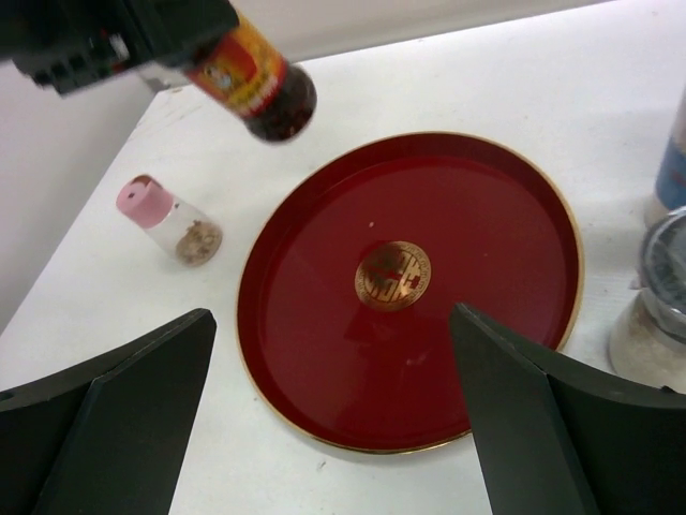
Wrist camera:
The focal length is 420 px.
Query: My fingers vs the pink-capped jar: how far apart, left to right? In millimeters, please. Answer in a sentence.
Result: The side-to-side move that centers the gripper on the pink-capped jar is 175 mm to the left.
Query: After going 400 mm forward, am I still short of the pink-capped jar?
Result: No
